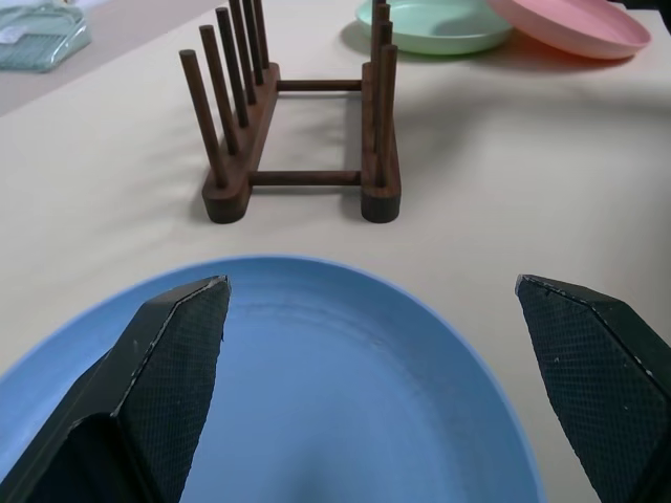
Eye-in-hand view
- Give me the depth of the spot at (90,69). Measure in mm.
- Depth: 444 mm.
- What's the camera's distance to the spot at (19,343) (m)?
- Maybe 0.191 m.
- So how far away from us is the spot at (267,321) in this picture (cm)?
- 18.6 cm from the camera.
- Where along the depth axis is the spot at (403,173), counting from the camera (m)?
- Close to 0.281 m.
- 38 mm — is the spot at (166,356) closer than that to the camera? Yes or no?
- no
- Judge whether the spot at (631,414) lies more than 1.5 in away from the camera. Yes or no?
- yes
